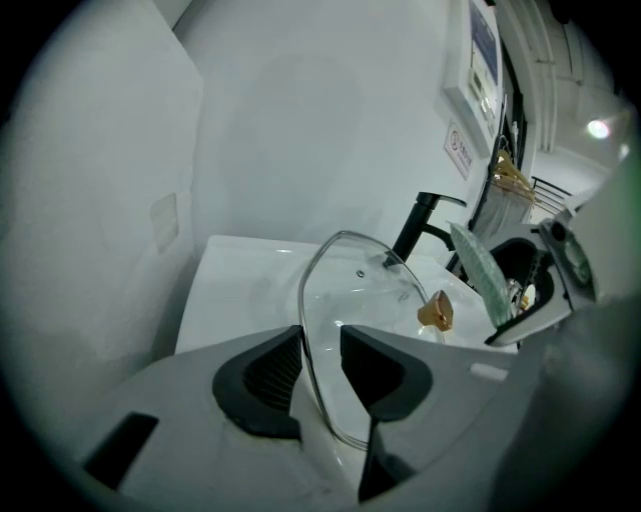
Q1. Depth reading at the point at <271, 321>? Reply in plain English.
A1. From the viewpoint of this photo, the point at <271, 321> is 13.9 centimeters away.

Q2. Which has the lower depth value, the point at <229, 302> or the point at <377, 228>? Reply in plain English.
A2. Of the two, the point at <229, 302> and the point at <377, 228>, the one nearest the camera is the point at <229, 302>.

Q3. Between the point at <397, 159> and the point at <325, 287>, what's the distance? Reply in plain English.
A3. The Euclidean distance from the point at <397, 159> to the point at <325, 287> measures 32.3 centimeters.

Q4. I need to know if the point at <357, 262> is closer than 46 centimeters to the camera.
A4. yep

Q5. Is it the point at <325, 287> or the point at <397, 159> that's farther from the camera? Reply in plain English.
A5. Of the point at <325, 287> and the point at <397, 159>, the more distant from the viewpoint is the point at <397, 159>.

Q6. What's the distance to the point at <399, 216> from the camera position? Reply in plain English.
A6. From the lens, the point at <399, 216> is about 37.6 centimeters away.

